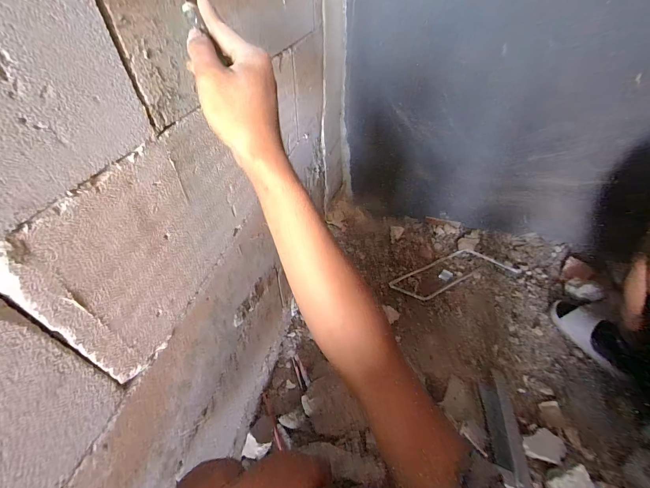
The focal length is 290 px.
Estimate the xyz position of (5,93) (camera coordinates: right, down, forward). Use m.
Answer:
(-0.192, -0.090, 0.175)

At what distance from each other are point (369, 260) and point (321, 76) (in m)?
0.714

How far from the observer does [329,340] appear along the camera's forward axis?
28.5 cm

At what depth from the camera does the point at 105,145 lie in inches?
9.46

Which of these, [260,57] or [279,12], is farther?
[279,12]

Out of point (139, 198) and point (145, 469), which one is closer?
point (139, 198)

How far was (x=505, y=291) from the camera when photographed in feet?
3.566

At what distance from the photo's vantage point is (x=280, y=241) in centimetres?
27.4

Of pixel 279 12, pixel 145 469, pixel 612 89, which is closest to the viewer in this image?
pixel 145 469

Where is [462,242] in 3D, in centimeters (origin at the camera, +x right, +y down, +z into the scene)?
(57.9, -0.7, 122.5)

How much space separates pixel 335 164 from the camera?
1189 millimetres

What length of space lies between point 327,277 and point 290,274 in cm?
3.8

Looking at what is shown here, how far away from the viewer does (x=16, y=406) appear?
20.7 cm

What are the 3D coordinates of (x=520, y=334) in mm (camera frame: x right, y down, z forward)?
(646, 299, 964)

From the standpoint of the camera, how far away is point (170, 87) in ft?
0.977

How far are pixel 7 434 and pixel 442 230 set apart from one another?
1310mm

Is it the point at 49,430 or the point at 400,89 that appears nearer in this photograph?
the point at 49,430

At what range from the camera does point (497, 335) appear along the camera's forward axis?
97.2cm

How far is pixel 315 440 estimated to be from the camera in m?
0.721

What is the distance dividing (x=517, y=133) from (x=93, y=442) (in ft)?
4.399

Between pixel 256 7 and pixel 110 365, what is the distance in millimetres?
504

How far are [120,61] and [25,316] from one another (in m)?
0.210

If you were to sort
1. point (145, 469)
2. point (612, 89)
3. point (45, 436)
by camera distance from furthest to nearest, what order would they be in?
point (612, 89)
point (145, 469)
point (45, 436)
